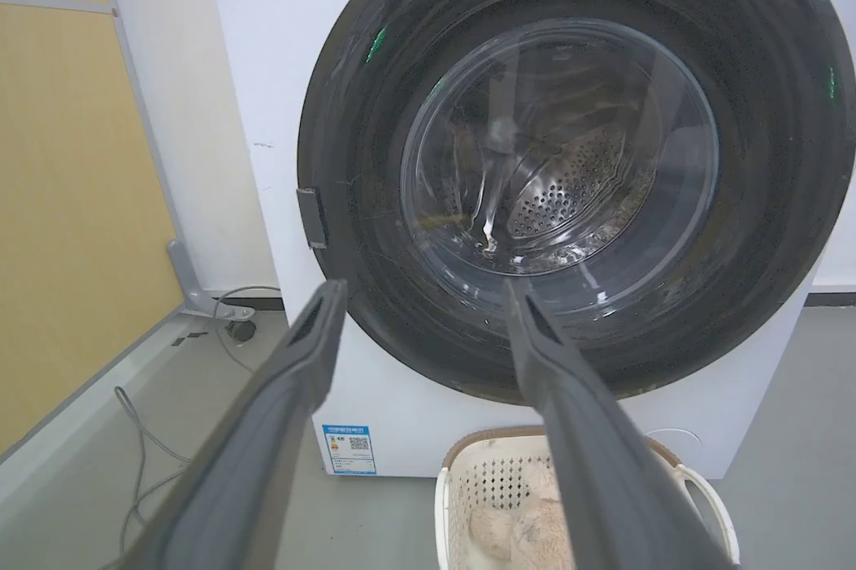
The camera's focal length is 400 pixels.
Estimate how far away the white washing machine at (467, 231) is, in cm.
39.3
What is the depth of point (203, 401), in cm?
85.6
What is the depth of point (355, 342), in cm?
50.4
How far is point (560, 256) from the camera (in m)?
0.484
